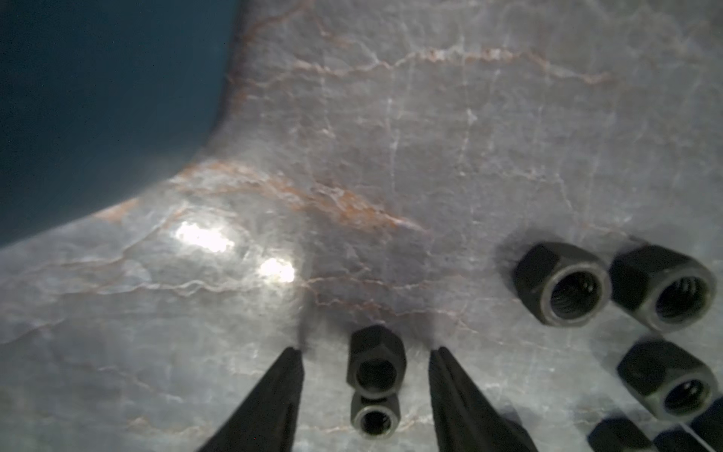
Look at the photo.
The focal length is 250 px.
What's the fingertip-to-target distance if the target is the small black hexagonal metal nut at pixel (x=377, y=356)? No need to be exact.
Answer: From the end effector fingertips to the small black hexagonal metal nut at pixel (x=377, y=356) it is 11 millimeters.
